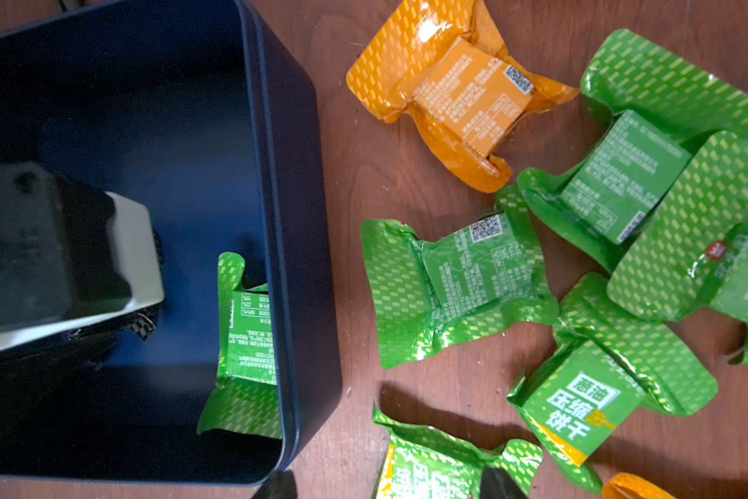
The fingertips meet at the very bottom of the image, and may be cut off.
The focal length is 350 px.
**sideways + vertical offset from gripper axis to the orange packet @ (440, 29)
Round it. Answer in a sentence.**
The alignment correction needed for the orange packet @ (440, 29) in the gripper's own frame is 2 cm to the right and 12 cm up.

**Under 4 cm from my fingertips to the green cookie packet @ (454, 289)? Reply YES or NO.**
NO

